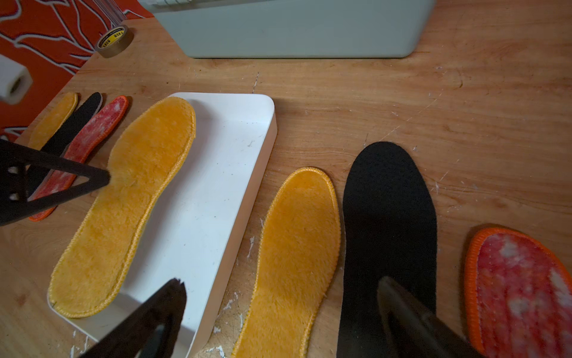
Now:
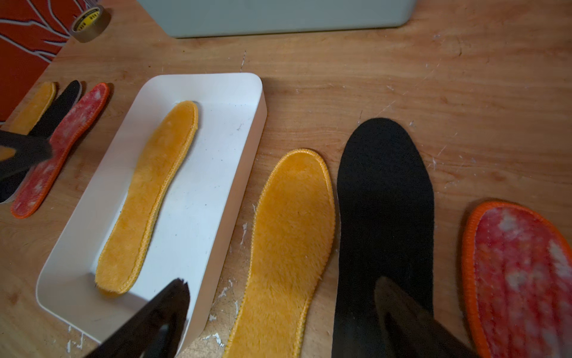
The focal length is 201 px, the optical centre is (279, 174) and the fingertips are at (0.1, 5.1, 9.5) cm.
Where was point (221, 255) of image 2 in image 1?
[228, 267]
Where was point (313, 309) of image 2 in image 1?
[317, 326]
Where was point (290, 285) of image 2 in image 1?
[295, 300]
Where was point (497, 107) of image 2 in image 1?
[497, 137]
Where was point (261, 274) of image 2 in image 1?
[267, 288]
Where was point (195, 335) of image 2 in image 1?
[199, 347]
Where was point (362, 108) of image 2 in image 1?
[368, 131]
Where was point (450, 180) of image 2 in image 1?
[453, 205]
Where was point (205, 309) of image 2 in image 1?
[210, 320]
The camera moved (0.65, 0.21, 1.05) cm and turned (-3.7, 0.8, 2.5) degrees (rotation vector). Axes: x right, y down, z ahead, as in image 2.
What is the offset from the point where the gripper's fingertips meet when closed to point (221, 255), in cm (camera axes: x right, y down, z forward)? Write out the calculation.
Same point in image 1: (228, 267)
Lens distortion: small
With the camera's turn undone = (228, 267) rotated by (3.7, -0.8, -2.5) degrees = (230, 254)
Disparity in x = 230 - 221 = 9 px, too small to triangulate
Depth ≈ 19.6 cm
Right of the camera ≈ -5.7 cm
Down from the camera ≈ 7.4 cm
From the fingertips = (right, down, depth) - fingertips = (-5.7, 7.4, 19.6) - (0.1, 5.1, 9.5) = (-5.8, 2.3, 10.1) cm
Would closing now pinch that exact spot? no
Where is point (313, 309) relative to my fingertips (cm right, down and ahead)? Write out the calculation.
Same point in image 1: (317, 326)
Lens distortion: small
With the camera's turn undone = (317, 326) rotated by (3.7, -0.8, -2.5) degrees = (318, 305)
Disparity in x = 318 - 313 = 5 px, too small to triangulate
Depth ≈ 17.3 cm
Right of the camera ≈ 2.9 cm
Down from the camera ≈ 10.9 cm
From the fingertips = (right, down, depth) - fingertips = (2.9, 10.9, 17.3) - (0.1, 5.1, 9.5) = (2.8, 5.8, 7.8) cm
Would closing now pinch that exact spot? no
